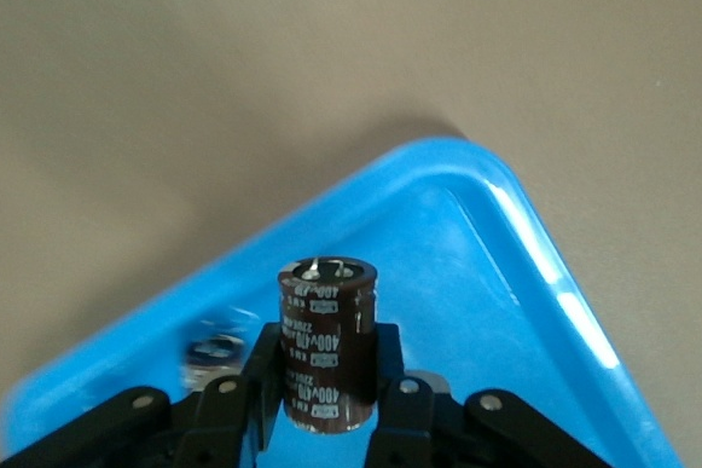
How wide do my fingers need to spread to hold the electrolytic capacitor at (328, 336)?
A: 6.0 cm B: 2.8 cm
B

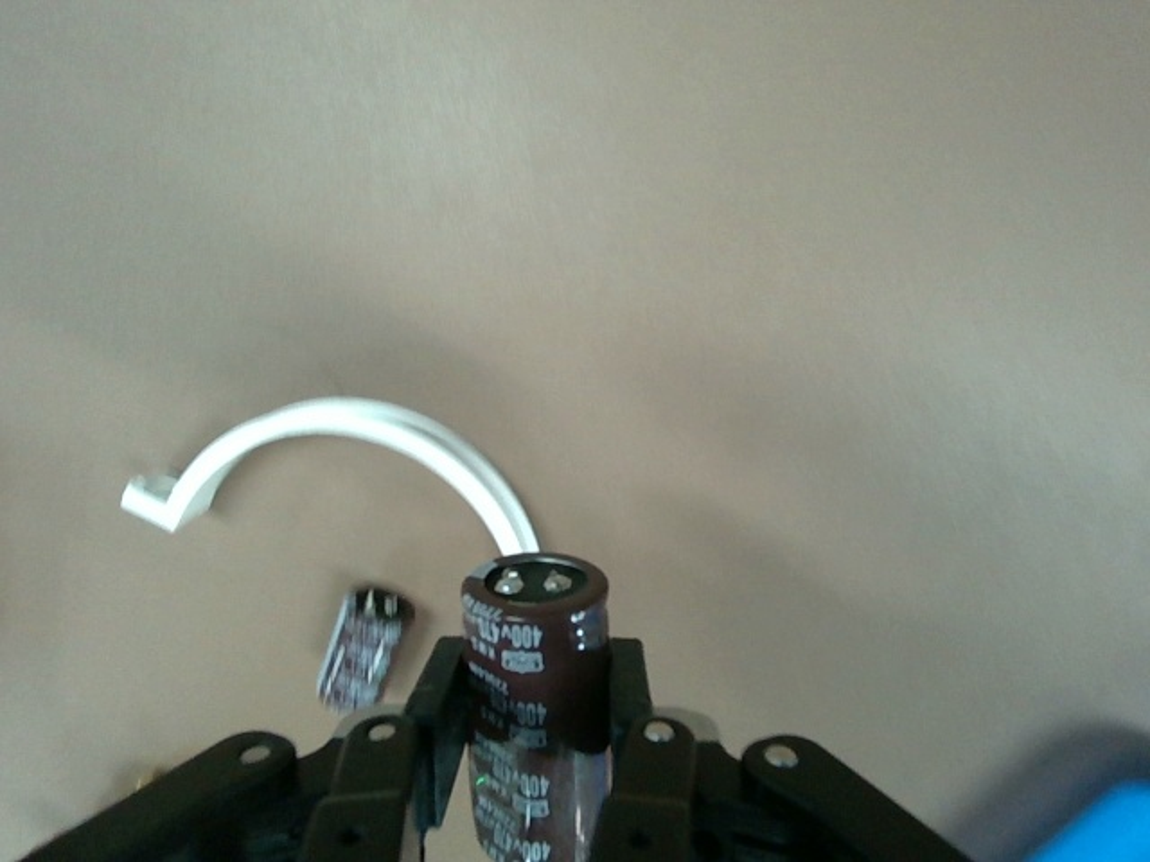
How wide do my fingers need to spread to hold the small dark component at (365, 643)?
A: 1.3 cm B: 2.7 cm
B

